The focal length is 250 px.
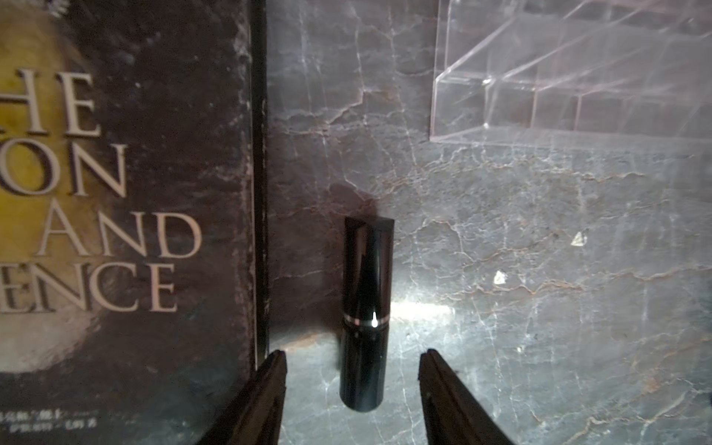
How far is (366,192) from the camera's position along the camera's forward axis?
0.109 m

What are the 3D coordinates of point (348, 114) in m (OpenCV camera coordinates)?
(-0.002, -0.041, 0.102)

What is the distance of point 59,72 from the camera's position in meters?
0.069

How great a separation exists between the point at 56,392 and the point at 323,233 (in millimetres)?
103

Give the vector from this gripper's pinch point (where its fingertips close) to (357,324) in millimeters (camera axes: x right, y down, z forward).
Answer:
(2, -12, 4)

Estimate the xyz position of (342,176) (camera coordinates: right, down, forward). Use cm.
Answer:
(-0.4, -1.8, 10.6)

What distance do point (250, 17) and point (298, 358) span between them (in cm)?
12.4

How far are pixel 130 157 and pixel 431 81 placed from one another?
0.110 metres

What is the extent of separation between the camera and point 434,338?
127mm

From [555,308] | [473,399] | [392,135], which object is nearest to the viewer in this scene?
[473,399]

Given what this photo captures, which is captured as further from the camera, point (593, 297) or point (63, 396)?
point (593, 297)

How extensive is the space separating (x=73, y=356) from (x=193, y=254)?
0.051m

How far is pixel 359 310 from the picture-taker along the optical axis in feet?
0.321

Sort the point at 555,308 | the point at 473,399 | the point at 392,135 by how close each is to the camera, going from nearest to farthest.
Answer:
the point at 473,399 < the point at 392,135 < the point at 555,308

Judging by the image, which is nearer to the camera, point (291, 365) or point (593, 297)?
point (291, 365)

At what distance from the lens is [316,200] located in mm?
106

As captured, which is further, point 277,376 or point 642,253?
point 642,253

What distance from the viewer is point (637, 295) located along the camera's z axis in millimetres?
144

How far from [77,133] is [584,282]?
0.223 meters

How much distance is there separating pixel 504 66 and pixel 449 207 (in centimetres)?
6.1

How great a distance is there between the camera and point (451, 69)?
10.5 centimetres

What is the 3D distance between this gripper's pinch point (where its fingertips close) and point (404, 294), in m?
0.039

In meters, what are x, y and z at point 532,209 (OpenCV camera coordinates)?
(0.089, -0.005, 0.123)

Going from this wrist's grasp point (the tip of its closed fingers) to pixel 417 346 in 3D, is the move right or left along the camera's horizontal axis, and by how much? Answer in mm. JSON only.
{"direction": "right", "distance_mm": 32}

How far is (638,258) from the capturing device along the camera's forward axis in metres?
0.140

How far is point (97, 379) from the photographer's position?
8.5 centimetres

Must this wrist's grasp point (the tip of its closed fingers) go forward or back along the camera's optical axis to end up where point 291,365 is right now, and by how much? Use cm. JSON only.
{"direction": "forward", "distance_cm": 2.1}
